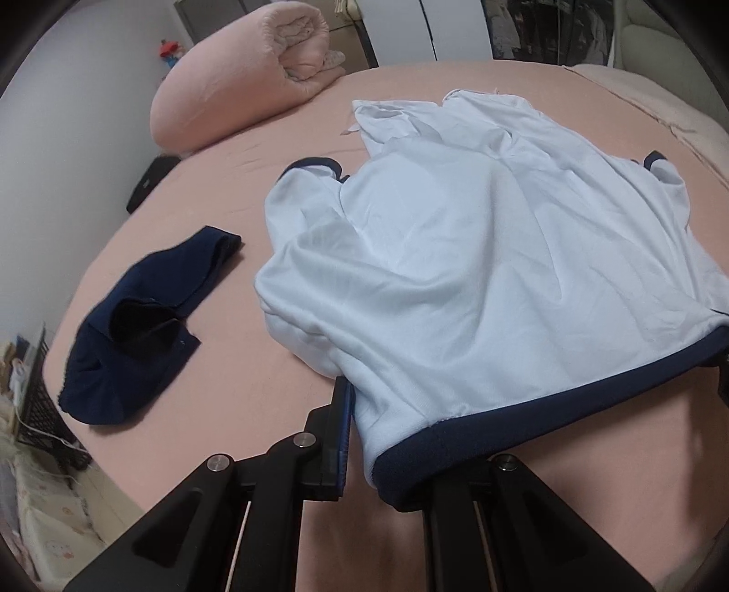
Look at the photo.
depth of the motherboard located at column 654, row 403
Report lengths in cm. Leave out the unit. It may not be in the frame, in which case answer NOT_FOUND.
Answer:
NOT_FOUND
Point to a crumpled navy garment. It may not be in the frame, in which case answer NOT_FOUND.
Answer:
column 136, row 332
Can you see the pink bed?
Answer:
Yes.
Which is closest to the camera between the point at column 171, row 134 and the point at column 291, row 405?
Answer:
point at column 291, row 405
Distance of the white shirt located at column 479, row 251 from the lens? Report lengths in cm. Leave out the unit. It may not be in the frame, in which case answer NOT_FOUND.
Answer:
13.2
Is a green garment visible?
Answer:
No.
